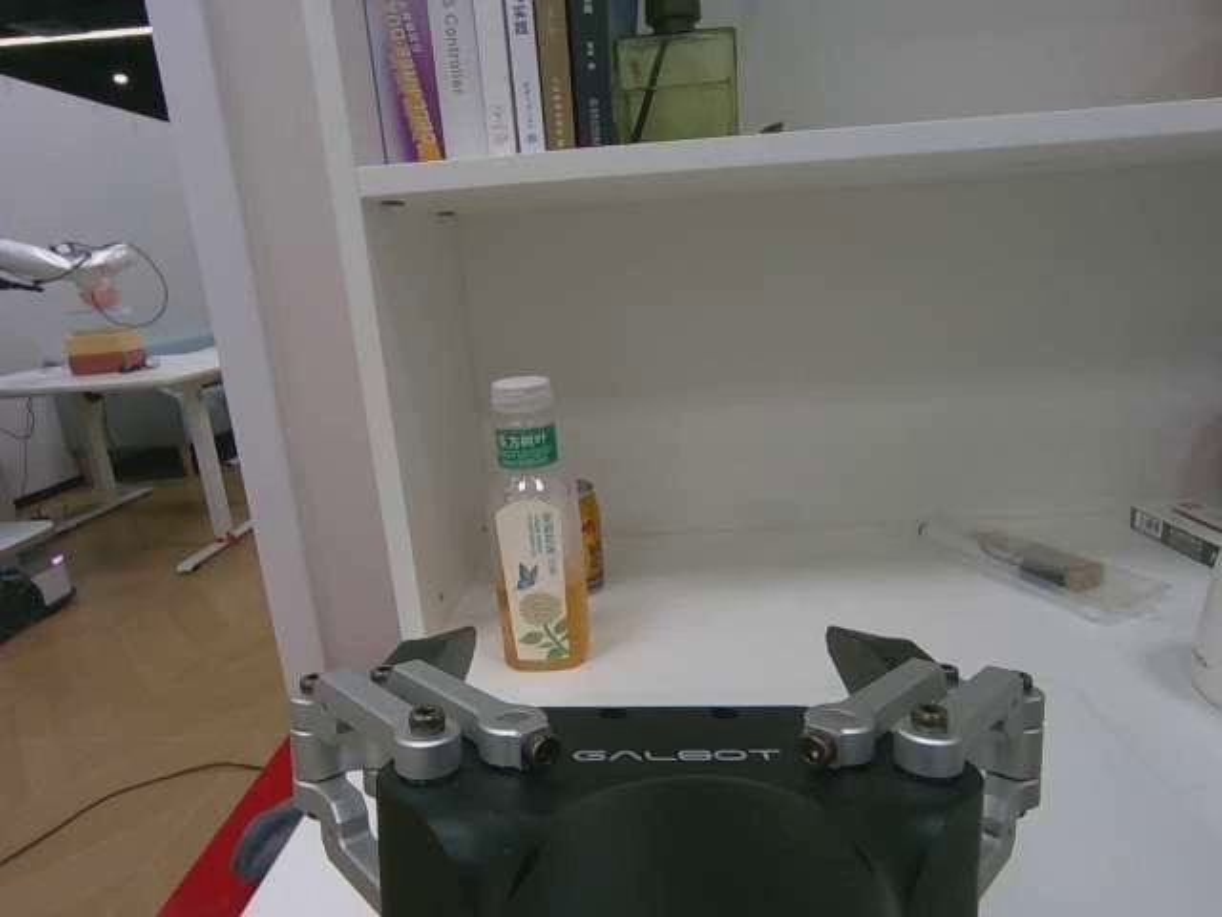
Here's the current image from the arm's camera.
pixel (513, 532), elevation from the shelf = 10.9 cm.
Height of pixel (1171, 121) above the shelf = 33.3 cm.
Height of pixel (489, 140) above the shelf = 36.3 cm.
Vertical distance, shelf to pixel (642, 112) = 38.3 cm.
